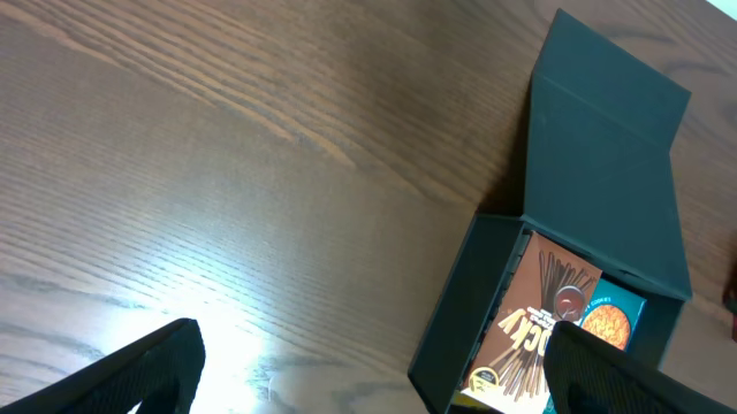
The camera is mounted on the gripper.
From where this photo was taken, how far away is the spot at (470, 273)?
about 354 millimeters
distance from camera to the spot at (255, 204)?
about 343 millimeters
How far does the spot at (242, 330) lie from the point of view of this shot?
about 345 millimeters
Say whether the spot at (496, 309) sits closer to the lens than the spot at (627, 32) does.
yes
Estimate the camera's range to the spot at (594, 162).
about 373 millimeters
How much distance separates the camera from the spot at (388, 112)?
about 366 millimeters
